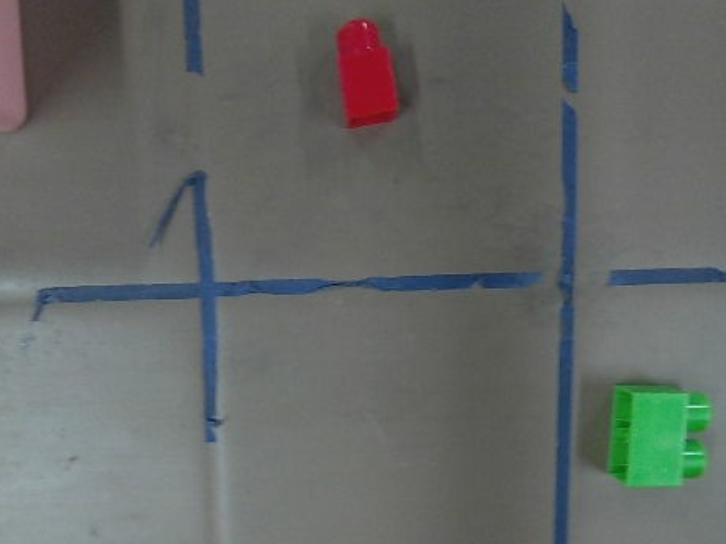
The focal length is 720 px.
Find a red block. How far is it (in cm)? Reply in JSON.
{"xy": [370, 101], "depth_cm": 43.4}
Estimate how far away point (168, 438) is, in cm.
48.8
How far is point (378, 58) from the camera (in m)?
0.432
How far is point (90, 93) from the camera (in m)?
0.453
